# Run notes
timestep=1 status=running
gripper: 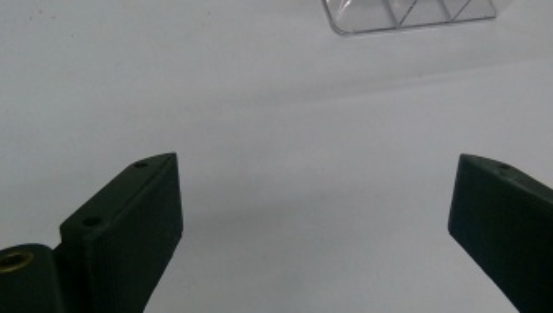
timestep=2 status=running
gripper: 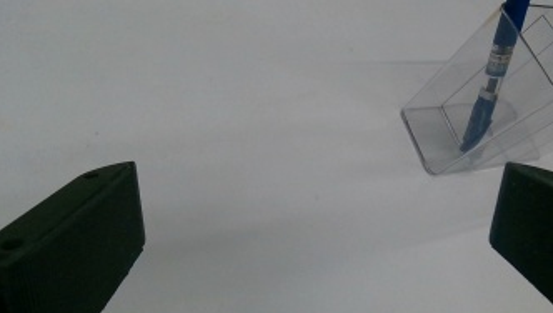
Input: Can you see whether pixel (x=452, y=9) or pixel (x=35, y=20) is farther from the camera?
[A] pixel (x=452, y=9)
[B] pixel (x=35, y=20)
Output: [A] pixel (x=452, y=9)
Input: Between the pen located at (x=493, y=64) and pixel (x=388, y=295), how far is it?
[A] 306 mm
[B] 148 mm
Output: [B] 148 mm
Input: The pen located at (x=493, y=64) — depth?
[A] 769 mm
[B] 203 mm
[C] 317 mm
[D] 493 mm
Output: [B] 203 mm
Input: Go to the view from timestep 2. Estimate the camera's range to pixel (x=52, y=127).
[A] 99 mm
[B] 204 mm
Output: [B] 204 mm
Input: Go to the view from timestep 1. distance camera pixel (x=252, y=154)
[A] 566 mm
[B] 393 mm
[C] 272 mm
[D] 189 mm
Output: [D] 189 mm
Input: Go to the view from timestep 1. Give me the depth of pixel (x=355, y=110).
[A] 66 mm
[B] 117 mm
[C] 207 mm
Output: [C] 207 mm
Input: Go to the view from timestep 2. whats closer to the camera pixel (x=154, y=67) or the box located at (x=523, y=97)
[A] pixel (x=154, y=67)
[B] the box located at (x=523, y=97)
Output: [B] the box located at (x=523, y=97)
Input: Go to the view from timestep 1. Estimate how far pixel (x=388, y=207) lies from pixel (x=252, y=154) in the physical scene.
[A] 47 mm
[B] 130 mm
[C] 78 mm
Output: [C] 78 mm
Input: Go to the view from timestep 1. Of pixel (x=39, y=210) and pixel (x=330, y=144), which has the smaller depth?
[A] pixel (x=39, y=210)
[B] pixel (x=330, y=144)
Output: [A] pixel (x=39, y=210)
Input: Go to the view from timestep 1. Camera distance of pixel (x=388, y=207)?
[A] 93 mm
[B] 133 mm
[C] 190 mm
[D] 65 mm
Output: [C] 190 mm
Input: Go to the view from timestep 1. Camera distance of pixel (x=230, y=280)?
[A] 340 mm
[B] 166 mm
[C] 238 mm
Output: [B] 166 mm
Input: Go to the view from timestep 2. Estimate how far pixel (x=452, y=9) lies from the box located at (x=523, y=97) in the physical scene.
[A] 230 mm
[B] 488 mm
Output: [A] 230 mm
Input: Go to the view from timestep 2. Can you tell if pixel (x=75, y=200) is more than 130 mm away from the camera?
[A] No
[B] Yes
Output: [A] No
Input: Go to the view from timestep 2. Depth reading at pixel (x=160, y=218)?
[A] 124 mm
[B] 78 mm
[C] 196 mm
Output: [C] 196 mm
